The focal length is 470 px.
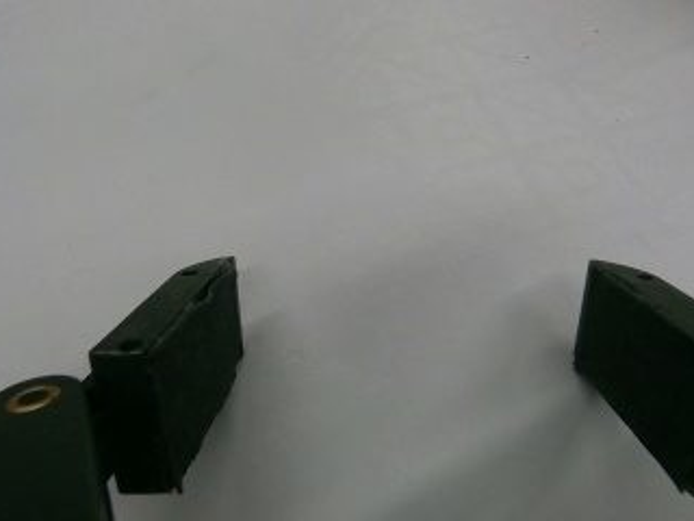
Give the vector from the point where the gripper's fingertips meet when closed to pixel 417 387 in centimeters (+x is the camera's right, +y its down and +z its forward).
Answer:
(0.8, 3.2, 3.1)

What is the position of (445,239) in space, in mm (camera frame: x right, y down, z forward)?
(37, -8, 173)

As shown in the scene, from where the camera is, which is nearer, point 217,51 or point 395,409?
point 395,409

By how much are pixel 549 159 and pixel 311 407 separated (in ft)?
0.468

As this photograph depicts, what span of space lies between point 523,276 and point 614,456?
0.063 metres

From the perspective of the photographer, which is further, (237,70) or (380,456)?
(237,70)

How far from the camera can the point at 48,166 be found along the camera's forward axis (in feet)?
0.579

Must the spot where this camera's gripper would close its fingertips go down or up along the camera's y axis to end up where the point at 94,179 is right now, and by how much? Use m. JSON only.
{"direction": "up", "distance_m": 0.037}

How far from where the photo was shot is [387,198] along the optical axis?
0.592 ft

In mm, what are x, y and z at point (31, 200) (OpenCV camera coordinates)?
(-111, -21, 169)

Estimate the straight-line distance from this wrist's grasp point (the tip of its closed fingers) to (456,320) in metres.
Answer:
0.051

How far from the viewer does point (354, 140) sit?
7.67 inches

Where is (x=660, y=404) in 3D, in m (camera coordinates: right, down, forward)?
(0.065, 0.030, 0.094)

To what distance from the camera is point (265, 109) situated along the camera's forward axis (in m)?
0.199

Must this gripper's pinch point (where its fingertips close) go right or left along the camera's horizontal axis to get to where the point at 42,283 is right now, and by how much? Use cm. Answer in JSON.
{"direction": "left", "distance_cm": 11.2}

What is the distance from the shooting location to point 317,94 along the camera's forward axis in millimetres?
204

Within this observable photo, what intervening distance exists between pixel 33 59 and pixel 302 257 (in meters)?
0.149

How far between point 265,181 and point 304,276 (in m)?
0.044

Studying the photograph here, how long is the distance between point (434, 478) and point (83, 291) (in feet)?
0.402

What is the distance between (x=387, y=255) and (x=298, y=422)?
0.211 feet

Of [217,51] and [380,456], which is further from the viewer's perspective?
[217,51]

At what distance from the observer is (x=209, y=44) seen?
0.699 feet

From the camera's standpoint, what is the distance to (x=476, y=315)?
0.519ft

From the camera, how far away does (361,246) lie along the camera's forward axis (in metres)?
0.168

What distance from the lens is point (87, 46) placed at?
0.687 ft
